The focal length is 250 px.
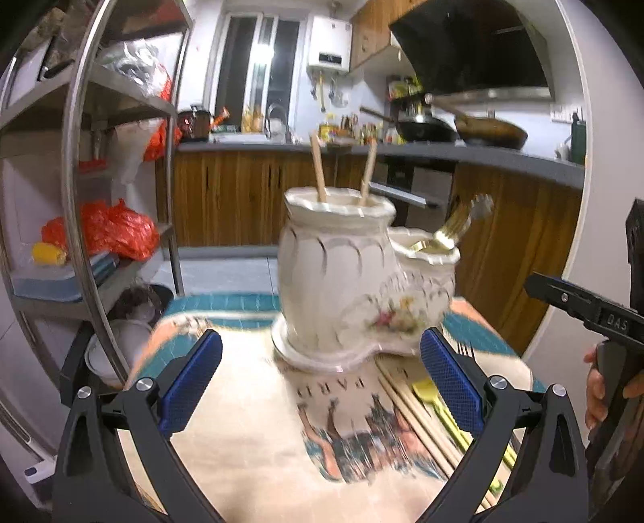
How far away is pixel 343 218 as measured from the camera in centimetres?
15.3

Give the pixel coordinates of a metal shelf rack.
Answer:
(70, 161)

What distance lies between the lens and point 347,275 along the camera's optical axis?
0.17m

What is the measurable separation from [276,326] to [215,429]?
121mm

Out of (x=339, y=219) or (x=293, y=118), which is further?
(x=293, y=118)

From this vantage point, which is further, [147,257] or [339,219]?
[147,257]

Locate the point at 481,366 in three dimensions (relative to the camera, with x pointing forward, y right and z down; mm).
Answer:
(221, 185, 117)

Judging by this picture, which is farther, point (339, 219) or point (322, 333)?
point (322, 333)

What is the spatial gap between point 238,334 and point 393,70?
2.02 metres

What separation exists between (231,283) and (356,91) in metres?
1.81

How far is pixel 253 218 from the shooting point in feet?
5.15

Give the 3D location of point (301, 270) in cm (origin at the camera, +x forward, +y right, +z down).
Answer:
(17.0, -1.2, 0.5)

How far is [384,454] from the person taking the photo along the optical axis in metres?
0.14

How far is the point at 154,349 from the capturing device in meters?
0.21

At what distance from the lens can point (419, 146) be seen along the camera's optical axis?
701mm

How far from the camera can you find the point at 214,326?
24.8cm

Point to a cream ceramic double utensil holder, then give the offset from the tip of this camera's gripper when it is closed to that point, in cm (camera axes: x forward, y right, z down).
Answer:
(346,282), offset (3.5, 1.9, -2.3)

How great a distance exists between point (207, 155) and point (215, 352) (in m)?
1.55

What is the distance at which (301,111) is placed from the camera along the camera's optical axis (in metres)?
1.82
